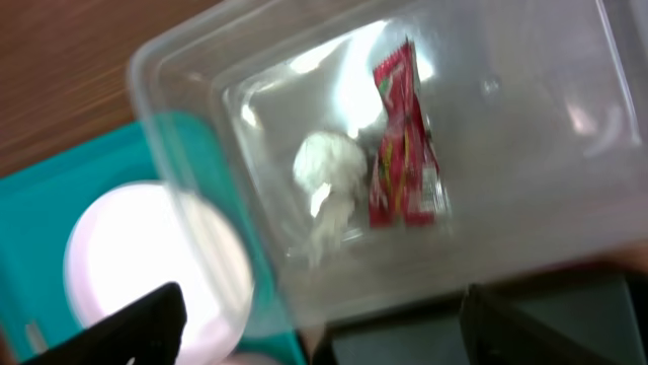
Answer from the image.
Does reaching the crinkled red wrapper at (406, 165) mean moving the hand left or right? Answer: Going by the photo, right.
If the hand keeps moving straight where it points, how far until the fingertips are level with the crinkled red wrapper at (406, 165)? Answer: Close to 14.8 centimeters.
